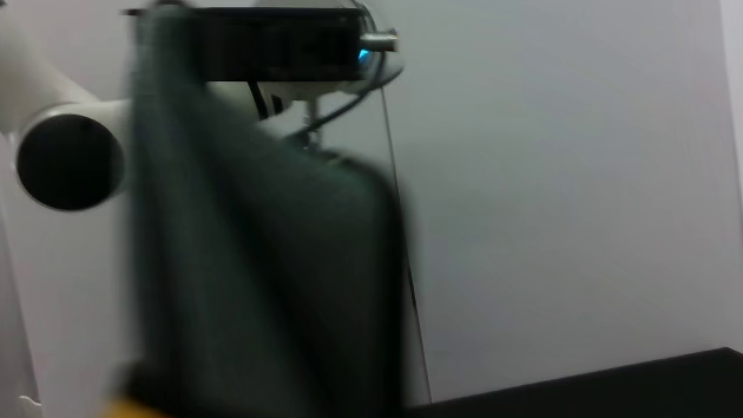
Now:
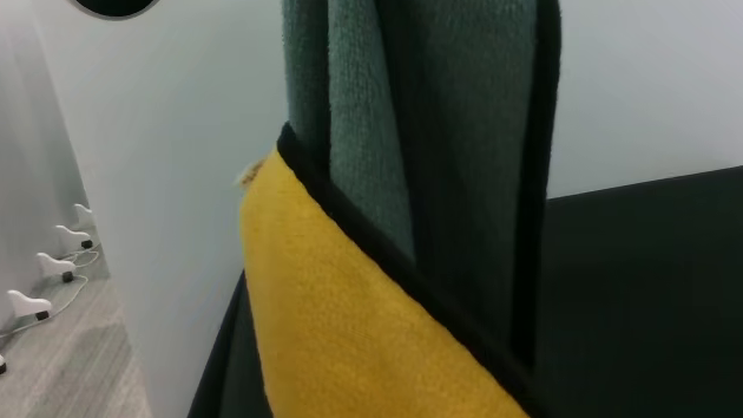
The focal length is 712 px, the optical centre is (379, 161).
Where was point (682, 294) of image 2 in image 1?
out of view
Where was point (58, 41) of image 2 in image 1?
[23, 220]
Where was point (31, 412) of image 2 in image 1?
out of view
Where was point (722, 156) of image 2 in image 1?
[708, 335]
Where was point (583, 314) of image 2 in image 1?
out of view
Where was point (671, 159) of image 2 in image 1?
[656, 339]
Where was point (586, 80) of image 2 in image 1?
[563, 256]
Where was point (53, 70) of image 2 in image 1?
[15, 248]
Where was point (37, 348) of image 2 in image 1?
out of view
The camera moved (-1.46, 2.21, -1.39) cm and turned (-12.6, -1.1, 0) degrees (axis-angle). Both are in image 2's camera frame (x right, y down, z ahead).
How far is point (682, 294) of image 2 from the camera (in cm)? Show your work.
In image 1: out of view, so can't triangulate
Depth: about 64.1 cm
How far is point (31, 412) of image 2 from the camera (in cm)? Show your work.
In image 1: out of view, so can't triangulate
Depth: about 237.2 cm
